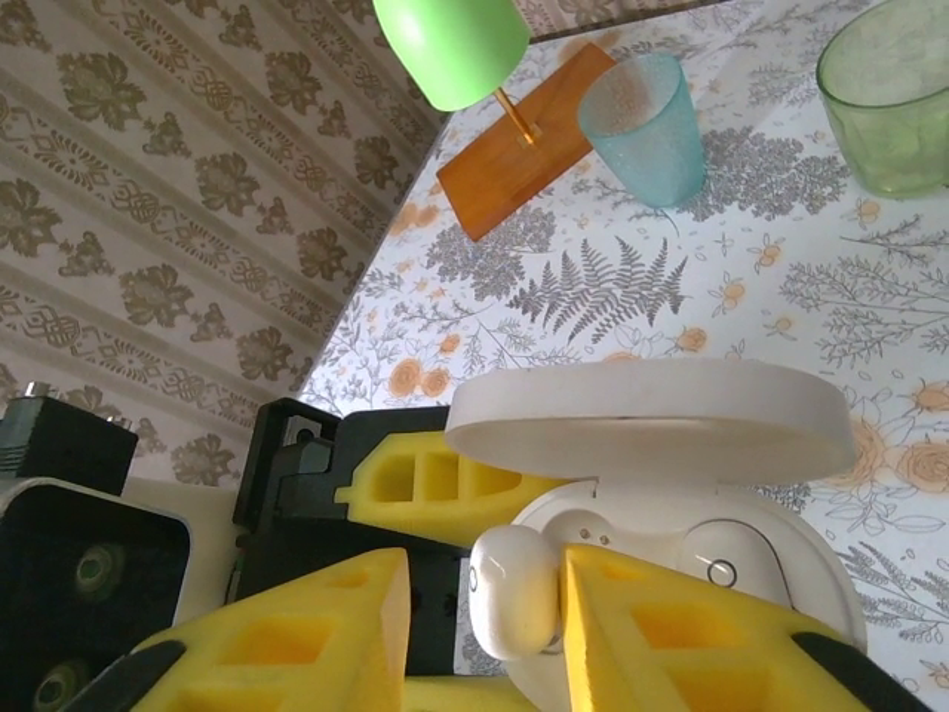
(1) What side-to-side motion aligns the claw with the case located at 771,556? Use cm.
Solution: Should be 4.3cm to the right.
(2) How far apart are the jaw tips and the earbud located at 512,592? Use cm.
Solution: The earbud located at 512,592 is 0.5cm away.
